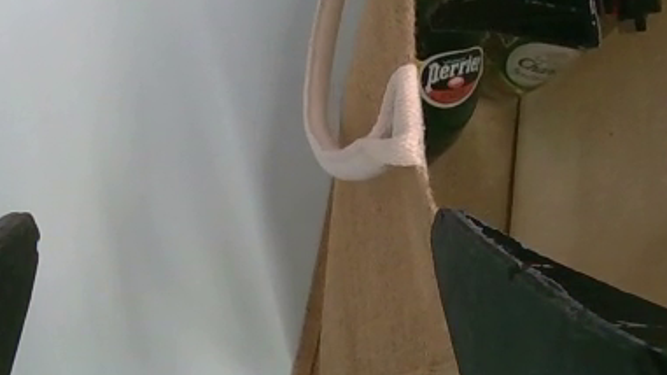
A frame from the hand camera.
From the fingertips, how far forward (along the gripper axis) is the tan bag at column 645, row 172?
0.158 m
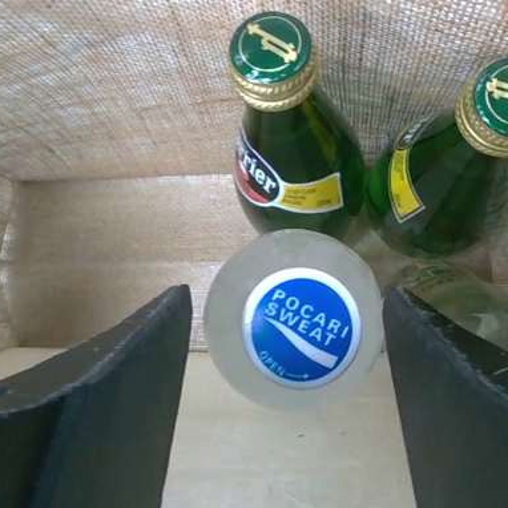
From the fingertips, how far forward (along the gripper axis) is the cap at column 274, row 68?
0.055 m
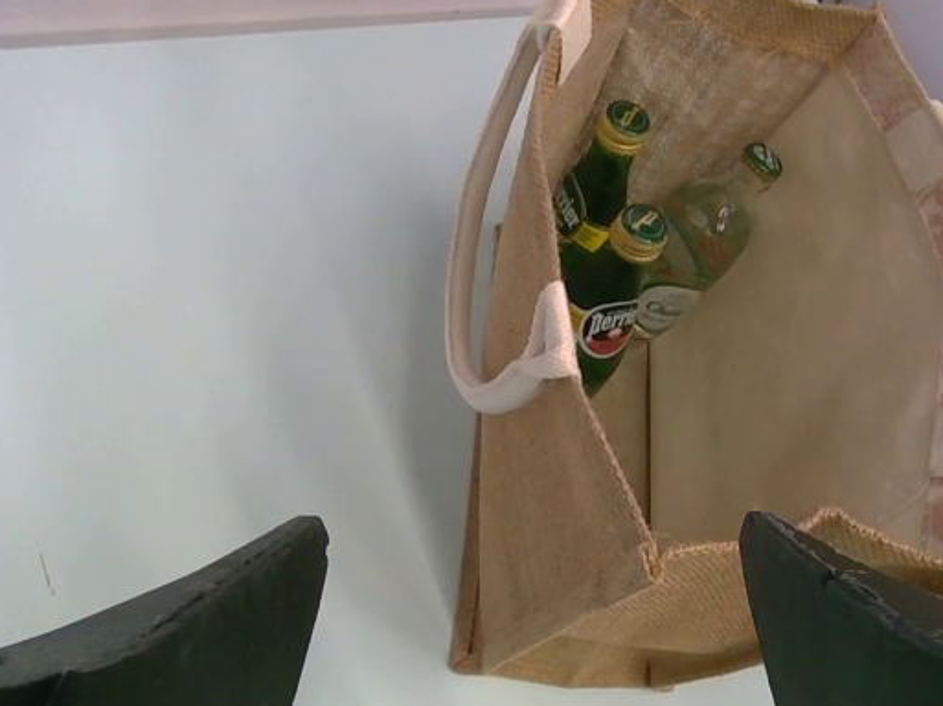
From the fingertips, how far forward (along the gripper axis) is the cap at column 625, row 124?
0.294 m
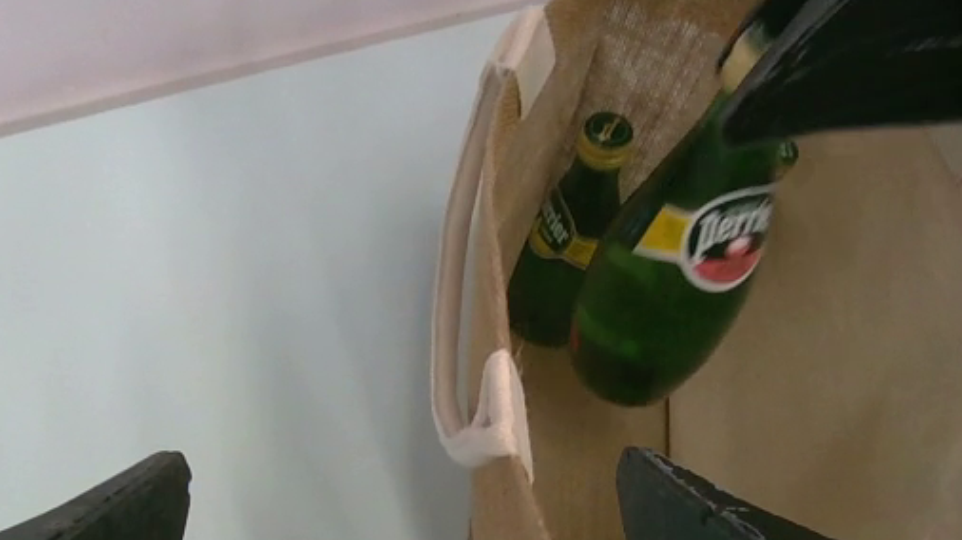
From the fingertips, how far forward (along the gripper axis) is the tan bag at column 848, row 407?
0.145 m
